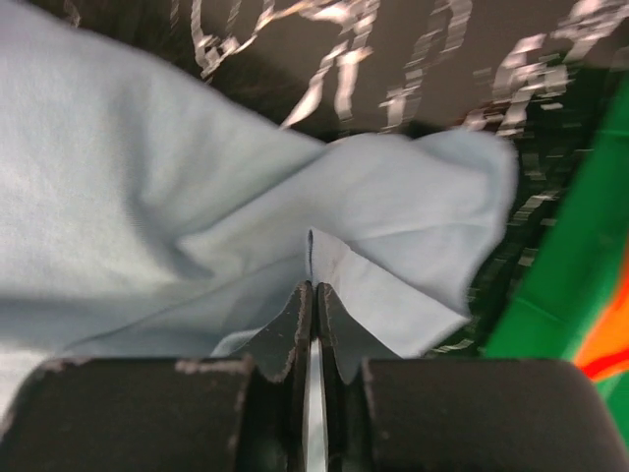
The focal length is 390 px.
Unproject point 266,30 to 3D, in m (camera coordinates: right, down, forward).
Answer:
(-0.022, -0.089, 0.163)

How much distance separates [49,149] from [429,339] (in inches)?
7.66

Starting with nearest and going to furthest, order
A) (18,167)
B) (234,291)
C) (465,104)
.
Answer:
(18,167), (234,291), (465,104)

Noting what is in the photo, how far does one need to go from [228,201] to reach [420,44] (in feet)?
0.404

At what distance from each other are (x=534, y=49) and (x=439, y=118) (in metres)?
0.072

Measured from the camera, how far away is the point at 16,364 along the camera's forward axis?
167 mm

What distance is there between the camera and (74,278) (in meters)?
0.151

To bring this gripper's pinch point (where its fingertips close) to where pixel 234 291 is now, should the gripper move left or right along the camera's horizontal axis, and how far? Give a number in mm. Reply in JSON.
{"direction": "left", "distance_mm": 38}

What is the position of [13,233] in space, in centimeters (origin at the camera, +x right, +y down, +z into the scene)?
(-11.1, -0.2, 13.8)

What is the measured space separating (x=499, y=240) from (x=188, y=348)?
211 mm

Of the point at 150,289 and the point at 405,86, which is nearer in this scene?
the point at 150,289

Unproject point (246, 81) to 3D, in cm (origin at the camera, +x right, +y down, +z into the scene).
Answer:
(-3.1, -6.9, 16.7)

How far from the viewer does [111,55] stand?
5.14 inches

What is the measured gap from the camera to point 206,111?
0.148 m

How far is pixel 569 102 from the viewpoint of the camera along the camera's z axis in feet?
0.802

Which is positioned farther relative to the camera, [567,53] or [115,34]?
[567,53]

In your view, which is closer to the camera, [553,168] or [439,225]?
[439,225]

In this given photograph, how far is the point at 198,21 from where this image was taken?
15.2 cm

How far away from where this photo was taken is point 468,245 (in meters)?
0.205

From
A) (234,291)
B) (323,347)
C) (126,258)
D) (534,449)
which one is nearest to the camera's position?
(534,449)

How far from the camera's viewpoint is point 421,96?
202 mm

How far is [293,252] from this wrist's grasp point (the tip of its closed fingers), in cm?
4.0

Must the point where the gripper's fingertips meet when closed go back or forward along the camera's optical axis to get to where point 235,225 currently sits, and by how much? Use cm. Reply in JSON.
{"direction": "forward", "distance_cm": 2.3}

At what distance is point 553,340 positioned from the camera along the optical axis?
24.8 centimetres

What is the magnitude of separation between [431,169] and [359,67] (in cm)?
6.0

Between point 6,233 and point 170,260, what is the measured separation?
0.188 feet

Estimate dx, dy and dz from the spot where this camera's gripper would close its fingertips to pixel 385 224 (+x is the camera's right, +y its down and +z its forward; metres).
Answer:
(0.035, -0.027, 0.040)
